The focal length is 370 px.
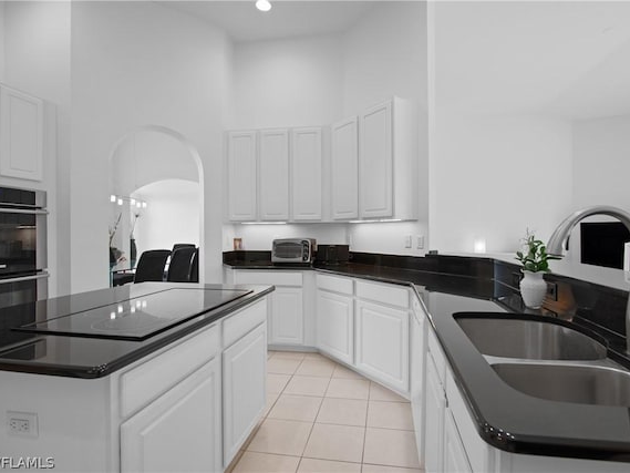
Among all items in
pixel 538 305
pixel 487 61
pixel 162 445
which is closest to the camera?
pixel 162 445

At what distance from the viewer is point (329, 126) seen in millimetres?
4001

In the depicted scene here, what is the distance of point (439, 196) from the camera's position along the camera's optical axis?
19.4ft

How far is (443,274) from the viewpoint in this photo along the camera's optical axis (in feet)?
9.57

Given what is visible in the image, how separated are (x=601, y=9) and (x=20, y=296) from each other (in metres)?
5.31

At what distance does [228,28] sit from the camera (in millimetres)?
4256

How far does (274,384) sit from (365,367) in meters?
0.77

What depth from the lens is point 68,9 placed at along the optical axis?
3.30 meters

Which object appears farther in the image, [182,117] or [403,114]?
[182,117]

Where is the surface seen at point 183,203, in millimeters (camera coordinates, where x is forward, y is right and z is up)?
(8033, -2835, 718)

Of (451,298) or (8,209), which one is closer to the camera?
(451,298)

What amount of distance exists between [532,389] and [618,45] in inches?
168

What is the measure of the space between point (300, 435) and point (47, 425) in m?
1.54

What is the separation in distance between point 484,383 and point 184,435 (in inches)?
43.7

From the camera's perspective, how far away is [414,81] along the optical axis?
3.26 meters

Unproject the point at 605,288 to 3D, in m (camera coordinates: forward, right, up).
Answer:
(1.21, 0.99, -0.18)

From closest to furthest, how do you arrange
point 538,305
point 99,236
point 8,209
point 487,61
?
point 538,305, point 8,209, point 99,236, point 487,61

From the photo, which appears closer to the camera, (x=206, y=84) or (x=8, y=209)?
(x=8, y=209)

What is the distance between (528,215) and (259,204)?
443cm

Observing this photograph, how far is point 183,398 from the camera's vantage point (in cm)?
137

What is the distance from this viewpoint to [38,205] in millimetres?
3143

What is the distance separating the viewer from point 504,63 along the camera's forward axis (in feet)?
13.6

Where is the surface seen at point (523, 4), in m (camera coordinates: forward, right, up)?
(3.03, 1.77, 1.96)
